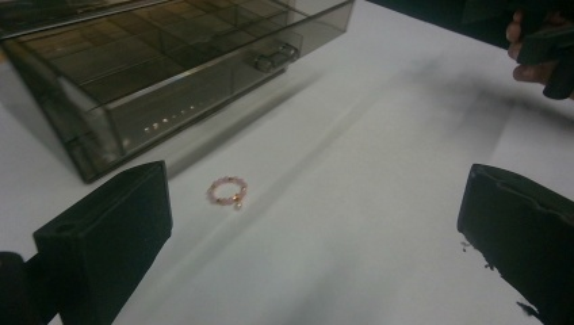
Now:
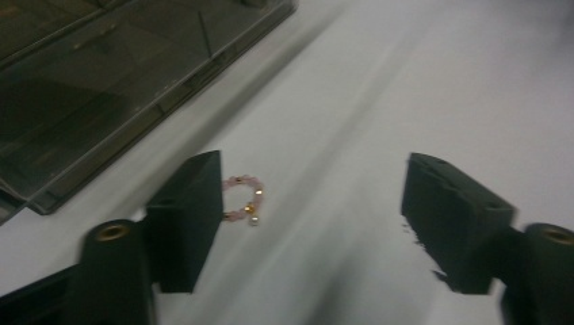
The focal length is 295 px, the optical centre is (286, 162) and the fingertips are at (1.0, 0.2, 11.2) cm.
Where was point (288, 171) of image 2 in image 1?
[266, 178]
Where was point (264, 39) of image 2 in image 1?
[259, 88]
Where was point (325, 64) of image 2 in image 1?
[302, 112]
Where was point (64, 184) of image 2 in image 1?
[104, 164]
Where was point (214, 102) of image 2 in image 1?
[217, 126]
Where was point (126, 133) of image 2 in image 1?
[152, 136]
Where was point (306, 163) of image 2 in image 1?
[279, 175]
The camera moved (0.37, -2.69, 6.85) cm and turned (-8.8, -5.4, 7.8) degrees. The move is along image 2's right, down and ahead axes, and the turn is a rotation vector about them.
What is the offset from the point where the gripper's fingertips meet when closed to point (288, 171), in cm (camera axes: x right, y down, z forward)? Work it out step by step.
Match in image 1: (266, 178)
Lens distortion: small
Without the rotation = (266, 178) rotated by (8.8, 5.4, -7.8) degrees = (293, 133)
Parallax in y = 133 - 171 = -38 px
Pixels from centre = 133 - 162 = -29 px
Depth = (focal length * move down - pixels from centre * move ahead) / parallax = (295 * (-2.69) - (-29) * 6.85) / (-38) = (-793.55 - (-198.65)) / (-38) = -594.9 / (-38) = 15.7 cm
Right of the camera = (x - centre x) * depth / focal length = (288 - 286) * 15.7 / 295 = 0.1 cm
Down from the camera = (y - centre y) * depth / focal length = (171 - 162) * 15.7 / 295 = 0.5 cm
From the fingertips = (right, down, depth) - fingertips = (0.1, 0.5, 15.7) - (1.0, 0.2, 11.2) = (-0.9, 0.3, 4.5) cm
Between the fingers? no
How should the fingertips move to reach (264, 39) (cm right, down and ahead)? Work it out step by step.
Match in image 1: (259, 88)
Lens distortion: small
Without the rotation = (259, 88) rotated by (8.8, 5.4, -7.8) degrees = (273, 41)
Parallax in x = 273 - 264 = 9 px, too small to triangulate
Depth by eye ≈ 23.4 cm
Right of the camera = (x - centre x) * depth / focal length = (264 - 286) * 23.4 / 295 = -1.7 cm
Down from the camera = (y - centre y) * depth / focal length = (39 - 162) * 23.4 / 295 = -9.8 cm
From the fingertips = (right, down, depth) - fingertips = (-1.7, -9.8, 23.4) - (1.0, 0.2, 11.2) = (-2.7, -10.0, 12.2) cm
Between the fingers? no
